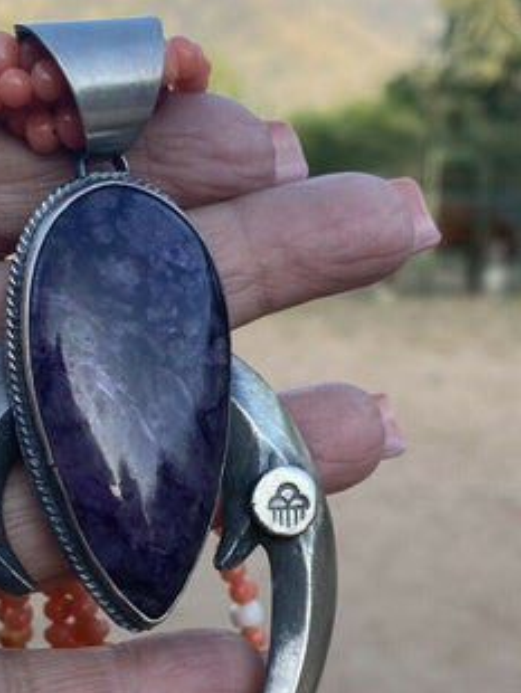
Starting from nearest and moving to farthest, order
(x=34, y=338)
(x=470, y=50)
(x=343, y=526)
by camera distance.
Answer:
(x=34, y=338), (x=343, y=526), (x=470, y=50)

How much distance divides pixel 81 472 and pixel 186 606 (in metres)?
2.88

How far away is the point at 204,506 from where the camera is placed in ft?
4.05

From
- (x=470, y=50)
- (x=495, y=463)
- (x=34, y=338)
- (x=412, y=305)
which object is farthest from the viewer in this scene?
(x=470, y=50)

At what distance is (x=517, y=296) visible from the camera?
12.4 m

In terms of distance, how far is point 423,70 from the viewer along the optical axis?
21.7 meters

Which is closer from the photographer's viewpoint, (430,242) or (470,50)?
(430,242)

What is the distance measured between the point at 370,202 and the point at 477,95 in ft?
68.5

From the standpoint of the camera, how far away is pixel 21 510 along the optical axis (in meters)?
1.29

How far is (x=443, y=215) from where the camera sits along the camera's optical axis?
13.9m

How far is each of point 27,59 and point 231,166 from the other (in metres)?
0.27

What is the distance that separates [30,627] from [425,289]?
11378mm

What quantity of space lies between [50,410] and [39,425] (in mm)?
18

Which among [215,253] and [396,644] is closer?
[215,253]

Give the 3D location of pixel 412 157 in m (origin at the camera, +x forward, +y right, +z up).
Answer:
(16.37, 1.83, 2.27)

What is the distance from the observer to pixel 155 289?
125 centimetres

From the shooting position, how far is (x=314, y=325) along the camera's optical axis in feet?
32.7

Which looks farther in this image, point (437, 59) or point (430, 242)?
point (437, 59)

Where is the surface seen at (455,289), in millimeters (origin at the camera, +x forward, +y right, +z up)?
(12944, 1873, 535)

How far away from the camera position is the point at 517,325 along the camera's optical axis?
10192 mm

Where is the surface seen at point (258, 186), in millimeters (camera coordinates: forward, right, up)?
(1467, -4, 175)

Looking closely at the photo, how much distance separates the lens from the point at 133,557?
3.92 ft

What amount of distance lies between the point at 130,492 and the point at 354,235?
0.40 m
